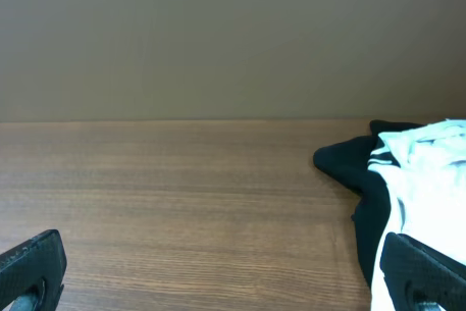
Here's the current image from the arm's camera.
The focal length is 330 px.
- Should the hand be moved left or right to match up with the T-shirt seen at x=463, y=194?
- right
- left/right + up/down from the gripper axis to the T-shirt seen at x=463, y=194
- 25.2cm to the right and 14.4cm down
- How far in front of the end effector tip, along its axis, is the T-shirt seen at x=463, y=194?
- 22.4cm
